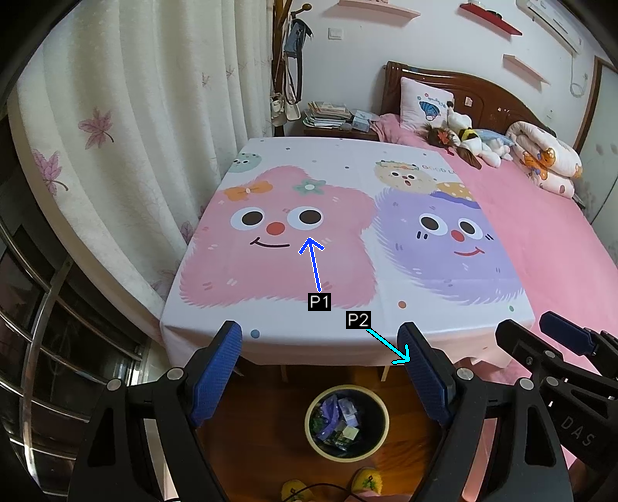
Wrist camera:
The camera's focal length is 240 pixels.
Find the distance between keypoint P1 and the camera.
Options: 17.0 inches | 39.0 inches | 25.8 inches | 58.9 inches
17.0 inches
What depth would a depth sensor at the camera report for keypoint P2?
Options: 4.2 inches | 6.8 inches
4.2 inches
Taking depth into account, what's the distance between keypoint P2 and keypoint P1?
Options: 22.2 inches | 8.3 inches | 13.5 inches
13.5 inches
